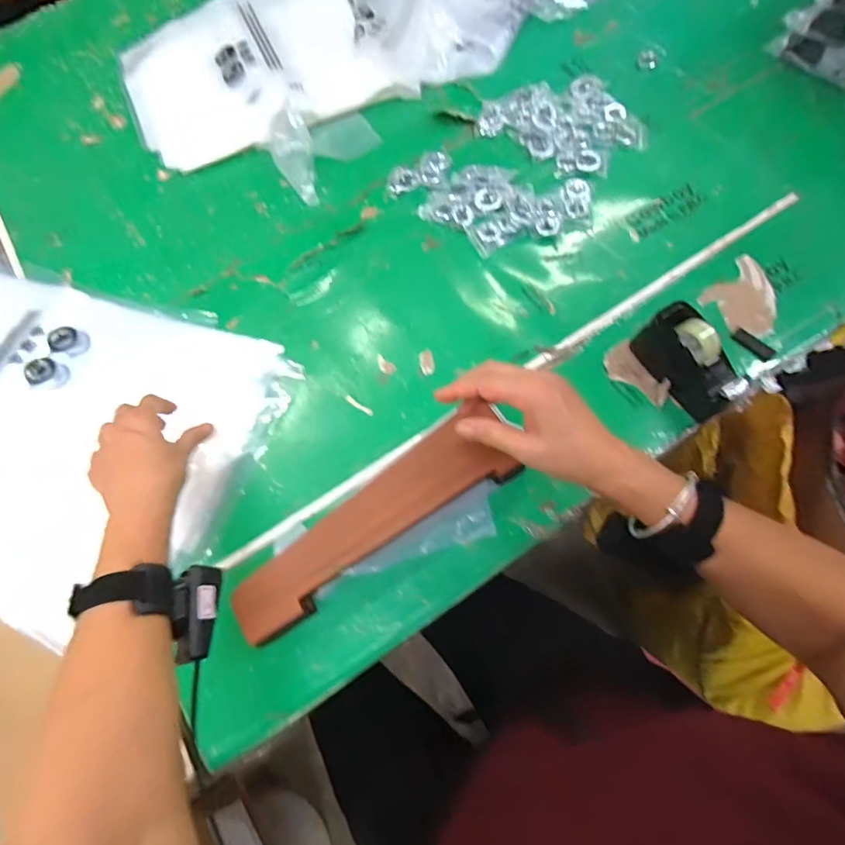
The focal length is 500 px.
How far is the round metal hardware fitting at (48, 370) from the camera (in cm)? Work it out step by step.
Endpoints: (24, 374), (67, 368)
Actual size ≈ 5.1 cm
Apparent size = sqrt((67 - 24)^2 + (374 - 368)^2) = 43 px
Distance from the camera = focal length * actual size / apparent size = 500 * 5.1 / 43 = 59.3 cm
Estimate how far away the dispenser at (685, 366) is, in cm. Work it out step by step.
Endpoints: (651, 320), (729, 405)
Actual size ≈ 11.9 cm
Apparent size = sqrt((729 - 651)^2 + (405 - 320)^2) = 115 px
Distance from the camera = focal length * actual size / apparent size = 500 * 11.9 / 115 = 51.7 cm
